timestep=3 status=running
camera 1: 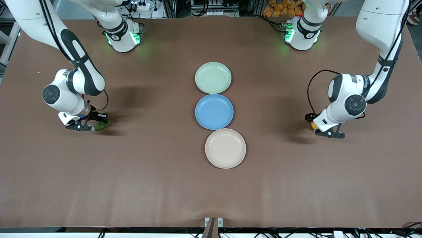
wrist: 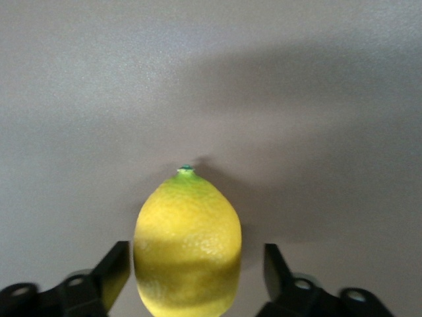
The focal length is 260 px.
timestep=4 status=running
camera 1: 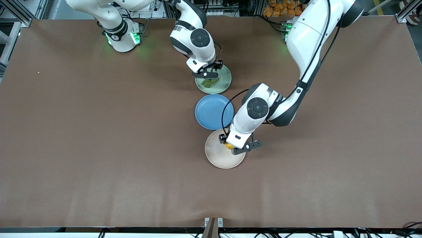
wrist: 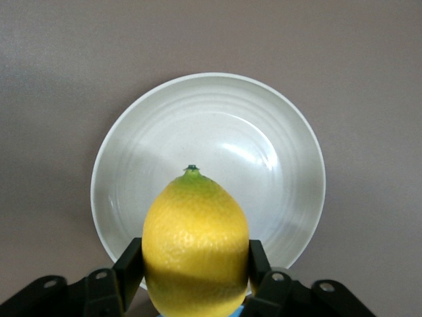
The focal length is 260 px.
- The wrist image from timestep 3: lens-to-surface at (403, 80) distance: 14.0 centimetres
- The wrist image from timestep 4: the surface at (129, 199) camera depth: 21.6 centimetres
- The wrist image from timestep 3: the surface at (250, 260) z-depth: 18.5 centimetres
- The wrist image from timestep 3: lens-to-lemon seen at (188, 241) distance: 11.7 centimetres
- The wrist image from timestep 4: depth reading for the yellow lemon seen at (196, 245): 12.0 centimetres
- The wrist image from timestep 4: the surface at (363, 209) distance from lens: 27.4 centimetres
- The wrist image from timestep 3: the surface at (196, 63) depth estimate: 14.6 centimetres
